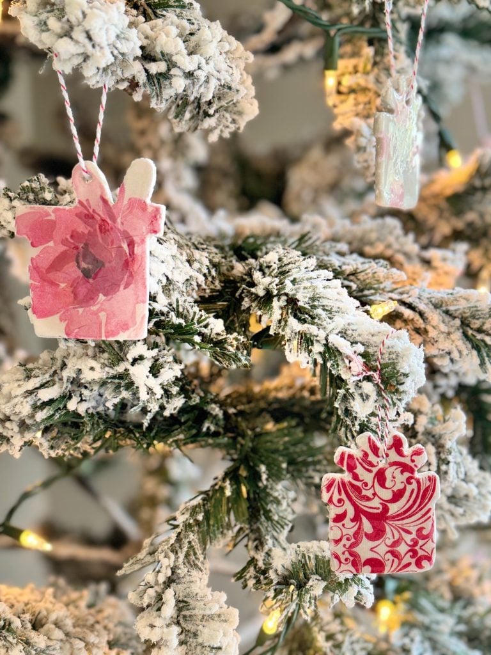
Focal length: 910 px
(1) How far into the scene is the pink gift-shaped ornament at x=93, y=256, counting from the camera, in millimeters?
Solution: 361 millimeters
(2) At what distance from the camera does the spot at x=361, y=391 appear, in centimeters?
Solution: 35.4 centimeters
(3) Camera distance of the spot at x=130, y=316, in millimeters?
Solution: 358 millimeters
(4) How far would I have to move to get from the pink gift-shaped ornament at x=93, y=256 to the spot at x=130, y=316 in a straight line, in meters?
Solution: 0.028 meters
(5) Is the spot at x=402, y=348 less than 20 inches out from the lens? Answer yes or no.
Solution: yes
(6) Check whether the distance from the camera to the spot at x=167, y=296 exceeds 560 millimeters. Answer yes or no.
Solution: no
